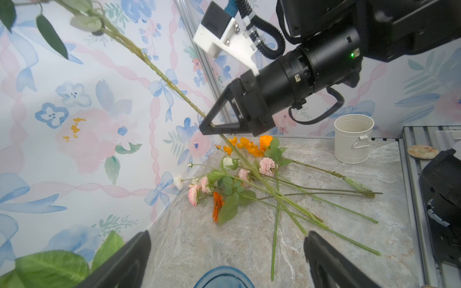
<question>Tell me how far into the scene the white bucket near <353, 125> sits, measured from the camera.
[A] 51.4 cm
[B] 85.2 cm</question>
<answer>A</answer>
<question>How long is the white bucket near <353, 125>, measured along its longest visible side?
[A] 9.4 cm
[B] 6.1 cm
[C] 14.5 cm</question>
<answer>C</answer>
